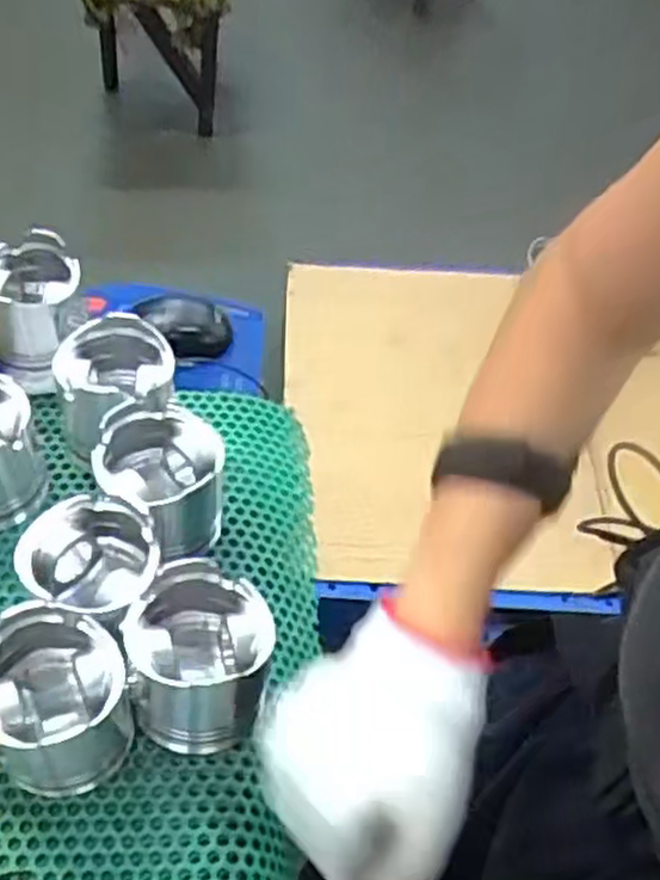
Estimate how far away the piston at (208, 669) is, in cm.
56.6
